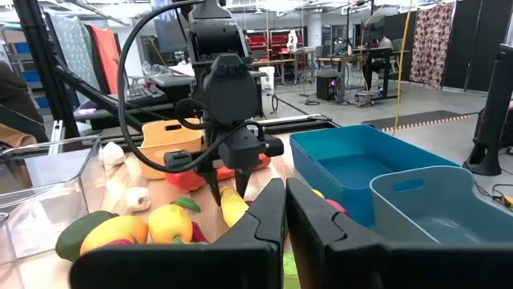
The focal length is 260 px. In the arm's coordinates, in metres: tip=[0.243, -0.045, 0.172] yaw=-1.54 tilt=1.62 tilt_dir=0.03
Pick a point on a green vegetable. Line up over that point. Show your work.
Green vegetable: pixel (72, 237)
Where the gripper would land: below the image
Gap right in the image ≈ -0.246 m
Gap up in the image ≈ 0.164 m
Image right, in the arm's axes = (cos(yaw), sin(yaw)) = (cos(-1.54), sin(-1.54)) = (0.031, -1.000)
Image up, in the arm's axes = (-sin(yaw), cos(yaw)) = (1.000, 0.031)
Move = gap right × image right + gap up × image up = -0.246 × (0.031, -1.000) + 0.164 × (1.000, 0.031) = (0.156, 0.251) m
Target = tip + move = (0.243, -0.045) + (0.156, 0.251) = (0.399, 0.206) m
Length of the move = √(0.156² + 0.251²) = 0.296 m
Lined up to begin with (within 0.02 m)? 0.296 ≥ 0.02, so no
